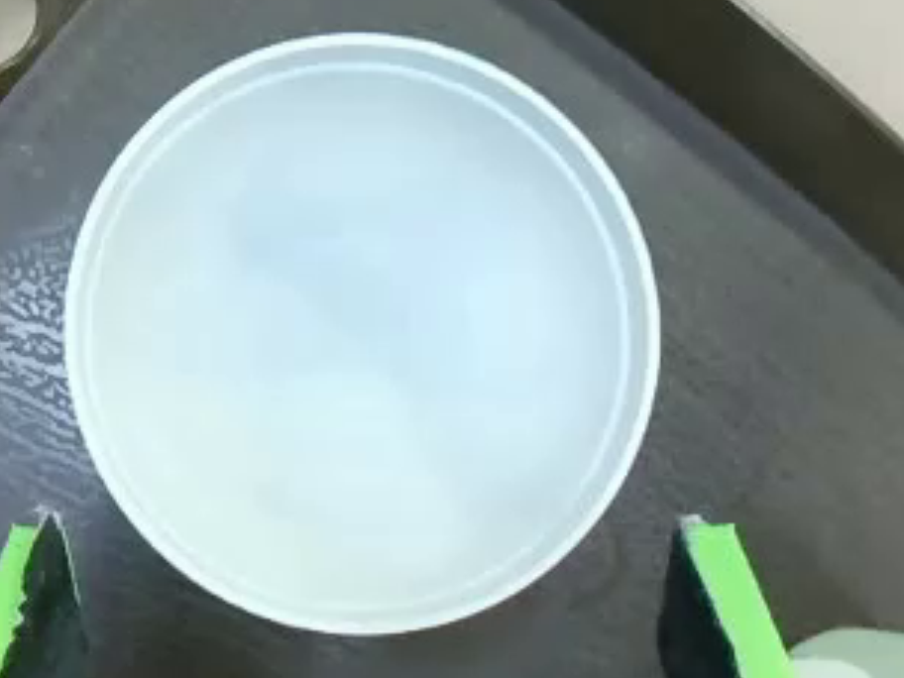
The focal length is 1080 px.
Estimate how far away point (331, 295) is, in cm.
24.4
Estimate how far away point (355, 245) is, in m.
0.246
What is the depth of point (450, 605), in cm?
19.3
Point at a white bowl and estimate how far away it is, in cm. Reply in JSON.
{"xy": [364, 298], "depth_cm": 24.5}
